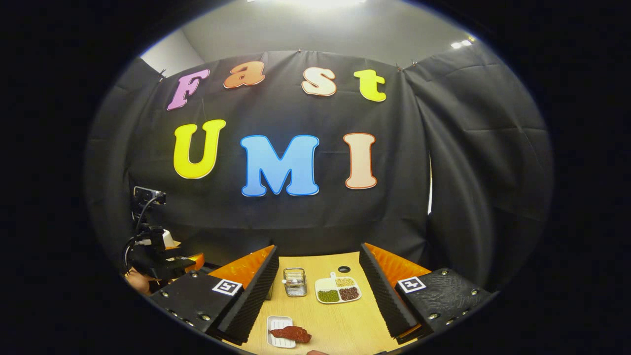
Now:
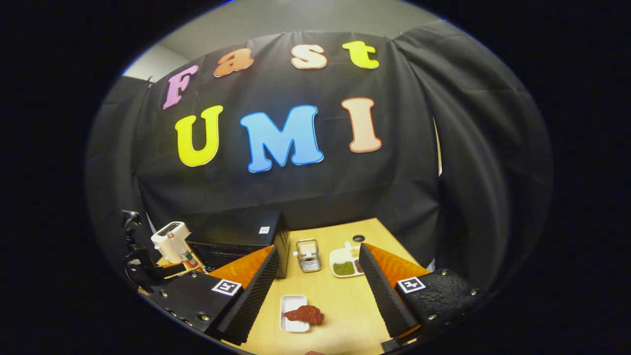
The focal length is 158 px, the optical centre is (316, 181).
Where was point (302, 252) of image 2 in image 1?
[289, 278]
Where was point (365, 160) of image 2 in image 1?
[358, 197]
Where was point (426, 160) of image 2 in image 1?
[417, 200]
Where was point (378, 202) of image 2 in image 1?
[366, 237]
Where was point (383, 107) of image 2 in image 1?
[383, 144]
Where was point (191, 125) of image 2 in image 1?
[191, 135]
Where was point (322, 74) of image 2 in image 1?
[329, 103]
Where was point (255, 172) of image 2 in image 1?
[248, 196]
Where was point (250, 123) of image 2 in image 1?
[250, 145]
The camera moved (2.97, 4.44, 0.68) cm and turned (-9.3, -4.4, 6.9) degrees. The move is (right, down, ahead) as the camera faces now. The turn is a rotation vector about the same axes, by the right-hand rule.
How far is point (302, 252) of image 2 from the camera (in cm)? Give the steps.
Match in image 1: (289, 278)
Lens distortion: too large to triangulate
Depth ≈ 52.2 cm
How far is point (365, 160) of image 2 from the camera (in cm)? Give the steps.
Match in image 1: (358, 197)
Lens distortion: small
Corrected for the turn = (358, 197) rotated by (9.3, 4.4, -6.9) degrees = (371, 165)
Shift in x = 371 − 365 = 6 px, too small to triangulate
Depth ≈ 71.4 cm
